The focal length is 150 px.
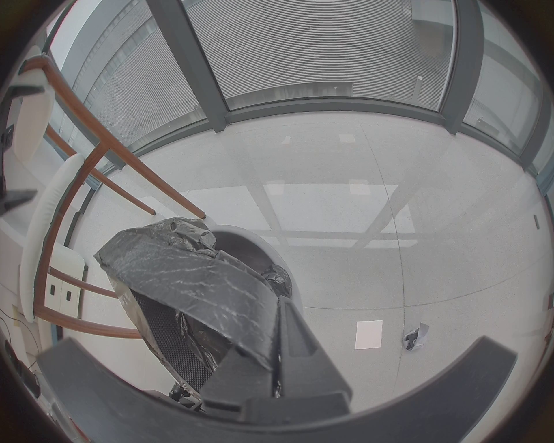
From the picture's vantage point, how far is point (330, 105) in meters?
0.588

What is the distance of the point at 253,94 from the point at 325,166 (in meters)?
0.630

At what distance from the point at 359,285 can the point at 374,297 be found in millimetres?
47

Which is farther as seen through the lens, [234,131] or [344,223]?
[234,131]

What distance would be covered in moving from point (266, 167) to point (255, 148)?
14.2cm

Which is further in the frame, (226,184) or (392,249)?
(226,184)

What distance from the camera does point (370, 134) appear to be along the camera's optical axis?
48.8 cm

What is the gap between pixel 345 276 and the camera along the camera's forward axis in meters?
0.314

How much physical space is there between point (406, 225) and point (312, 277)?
29.6cm

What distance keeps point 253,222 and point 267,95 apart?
73.1 cm

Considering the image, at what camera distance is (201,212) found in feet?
1.502

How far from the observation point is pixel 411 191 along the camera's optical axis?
0.354 meters

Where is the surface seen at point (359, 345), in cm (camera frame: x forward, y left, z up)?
(24.3, -18.6, -27.1)

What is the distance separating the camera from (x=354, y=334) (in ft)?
0.840

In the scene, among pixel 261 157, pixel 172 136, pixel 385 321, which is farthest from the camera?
pixel 172 136

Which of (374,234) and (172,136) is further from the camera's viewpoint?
(172,136)

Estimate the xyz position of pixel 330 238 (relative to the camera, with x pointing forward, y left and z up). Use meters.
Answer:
(0.359, -0.139, -0.039)

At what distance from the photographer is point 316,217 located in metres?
0.392

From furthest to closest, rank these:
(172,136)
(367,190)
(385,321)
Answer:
(172,136)
(367,190)
(385,321)

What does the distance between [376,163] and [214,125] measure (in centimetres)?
81.9

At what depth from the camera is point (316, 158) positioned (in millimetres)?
484

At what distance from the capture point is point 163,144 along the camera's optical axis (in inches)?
35.36

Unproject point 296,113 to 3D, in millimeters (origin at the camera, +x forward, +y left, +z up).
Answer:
(657, -111, 568)
